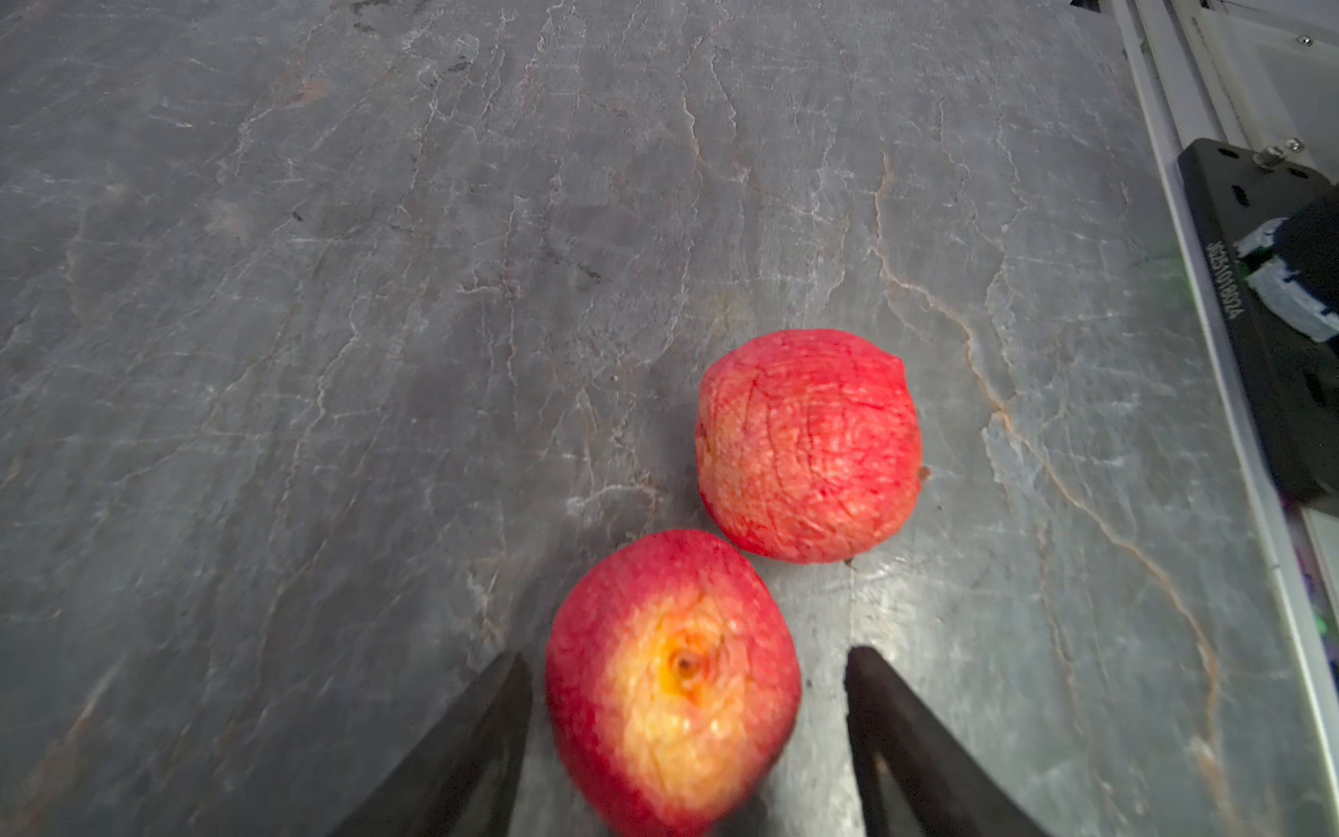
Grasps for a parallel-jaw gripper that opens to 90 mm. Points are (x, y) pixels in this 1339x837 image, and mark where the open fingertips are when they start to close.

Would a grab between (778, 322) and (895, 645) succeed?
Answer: Yes

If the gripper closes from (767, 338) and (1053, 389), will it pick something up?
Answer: No

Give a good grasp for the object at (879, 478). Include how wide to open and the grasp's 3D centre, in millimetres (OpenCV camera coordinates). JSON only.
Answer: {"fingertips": [[651, 409], [929, 519]], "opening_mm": 76, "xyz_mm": [29, 12, 124]}

